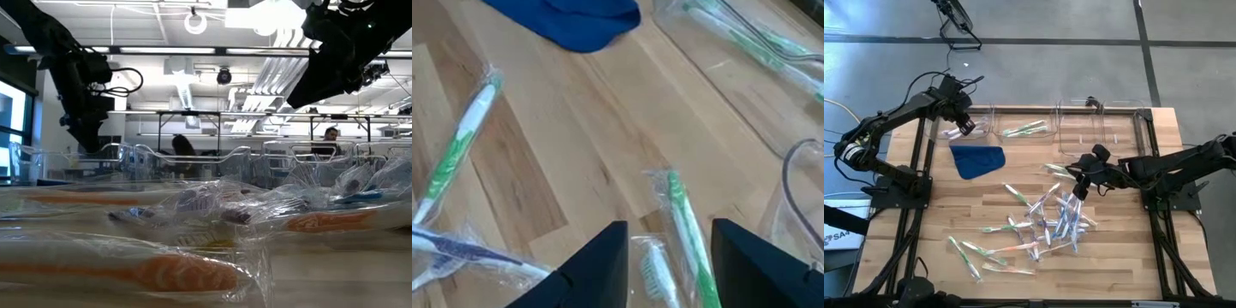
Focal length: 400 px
I want to know how far the spot at pixel (479, 229) is from the camera. In metres, please.
Answer:
0.267
Tell me how far into the scene the green wrapped toothbrush seen at (694, 266) sits, measured from the camera. In metres, please.
Answer:
0.246
Compute the depth of the spot at pixel (631, 259) in camera coordinates. In metres, please.
Answer:
0.256
Checking: how far is the spot at pixel (656, 206) from my camera right now (metres)?
Answer:
0.278
Depth of the spot at pixel (545, 224) from the viewer (metres)?
Answer:
0.270
How far off is the spot at pixel (449, 4) from whoever took this picture (metres)?
Answer:
0.409
Tell me which of the spot at pixel (721, 288) and the spot at pixel (525, 98) is more distant from the lens.
Answer:
spot at pixel (525, 98)
I'm wondering how far the green wrapped toothbrush seen at (694, 266) is from the spot at pixel (545, 224). In metres, please.
Answer:
0.103
